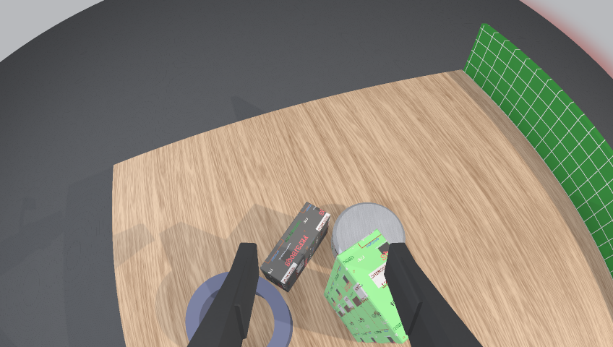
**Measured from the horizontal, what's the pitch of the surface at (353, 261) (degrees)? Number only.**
0

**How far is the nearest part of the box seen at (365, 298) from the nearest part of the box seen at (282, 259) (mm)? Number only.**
35

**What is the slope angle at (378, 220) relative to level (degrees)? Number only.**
0

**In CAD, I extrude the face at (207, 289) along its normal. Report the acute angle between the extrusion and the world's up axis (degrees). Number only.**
0

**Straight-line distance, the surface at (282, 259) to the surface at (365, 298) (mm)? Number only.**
128

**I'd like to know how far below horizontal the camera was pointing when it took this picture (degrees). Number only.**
57

